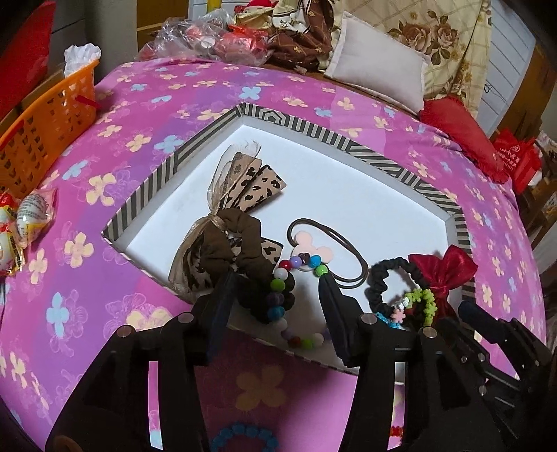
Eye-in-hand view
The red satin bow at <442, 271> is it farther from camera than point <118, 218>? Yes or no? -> Yes.
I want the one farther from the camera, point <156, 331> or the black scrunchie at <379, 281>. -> black scrunchie at <379, 281>
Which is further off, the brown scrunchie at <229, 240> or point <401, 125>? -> point <401, 125>
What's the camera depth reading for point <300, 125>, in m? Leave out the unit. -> 0.241
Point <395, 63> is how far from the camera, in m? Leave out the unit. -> 0.540
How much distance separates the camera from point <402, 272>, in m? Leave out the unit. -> 0.187
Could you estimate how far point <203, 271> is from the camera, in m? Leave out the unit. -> 0.133
